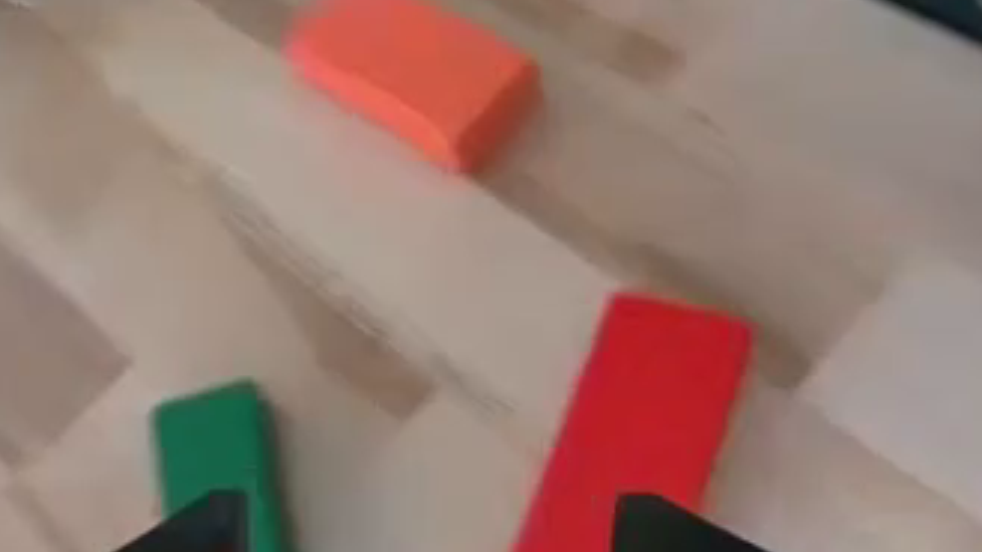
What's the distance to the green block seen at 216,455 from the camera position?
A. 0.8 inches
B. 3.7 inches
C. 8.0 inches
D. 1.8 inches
C
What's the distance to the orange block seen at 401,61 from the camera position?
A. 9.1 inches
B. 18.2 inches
A
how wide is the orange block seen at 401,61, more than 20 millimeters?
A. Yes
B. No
A
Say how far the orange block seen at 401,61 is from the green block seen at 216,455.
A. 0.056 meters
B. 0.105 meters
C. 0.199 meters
B
